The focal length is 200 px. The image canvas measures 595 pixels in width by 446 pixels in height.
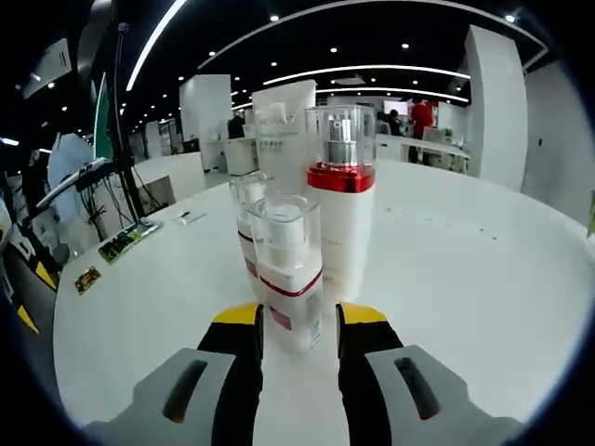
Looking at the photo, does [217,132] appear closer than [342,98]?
Yes

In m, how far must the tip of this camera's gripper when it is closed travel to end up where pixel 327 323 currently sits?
0.046

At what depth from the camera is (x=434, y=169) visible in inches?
25.95

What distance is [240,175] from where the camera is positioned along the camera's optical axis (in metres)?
3.508

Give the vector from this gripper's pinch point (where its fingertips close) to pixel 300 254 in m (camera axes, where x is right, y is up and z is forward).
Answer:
(-0.011, 0.039, -0.037)

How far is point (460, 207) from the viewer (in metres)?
0.337

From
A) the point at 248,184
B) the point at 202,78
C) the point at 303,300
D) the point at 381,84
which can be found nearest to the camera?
the point at 303,300

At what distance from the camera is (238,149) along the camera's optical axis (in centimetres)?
329.7

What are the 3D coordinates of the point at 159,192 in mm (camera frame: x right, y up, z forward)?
(-1392, 262, 1589)

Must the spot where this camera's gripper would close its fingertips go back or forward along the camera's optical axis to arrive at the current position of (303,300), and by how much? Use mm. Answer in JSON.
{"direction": "back", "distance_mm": 29}

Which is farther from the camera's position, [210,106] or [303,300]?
[210,106]

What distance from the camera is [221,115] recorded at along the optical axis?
12.555ft

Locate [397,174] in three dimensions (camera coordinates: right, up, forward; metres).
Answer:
(0.323, 0.148, 0.578)

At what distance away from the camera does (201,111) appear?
3.444 m

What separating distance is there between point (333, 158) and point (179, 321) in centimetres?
19.9

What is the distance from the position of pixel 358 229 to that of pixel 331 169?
0.127 feet

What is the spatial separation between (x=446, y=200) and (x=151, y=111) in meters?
6.175

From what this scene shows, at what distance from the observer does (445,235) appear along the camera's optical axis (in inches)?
9.89

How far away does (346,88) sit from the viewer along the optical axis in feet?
14.752

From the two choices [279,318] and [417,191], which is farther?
[417,191]

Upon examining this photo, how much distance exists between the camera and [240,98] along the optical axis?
4.550m

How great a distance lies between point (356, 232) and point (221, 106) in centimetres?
483.2

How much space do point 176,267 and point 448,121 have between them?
5824mm

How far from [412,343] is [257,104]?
229 mm

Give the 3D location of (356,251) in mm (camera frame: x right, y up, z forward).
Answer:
(36, -21, 121)

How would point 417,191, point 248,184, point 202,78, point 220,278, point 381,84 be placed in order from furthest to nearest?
point 381,84
point 202,78
point 417,191
point 220,278
point 248,184

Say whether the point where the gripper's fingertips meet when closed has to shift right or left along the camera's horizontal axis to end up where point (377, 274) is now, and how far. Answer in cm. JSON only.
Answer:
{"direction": "right", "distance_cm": 7.6}
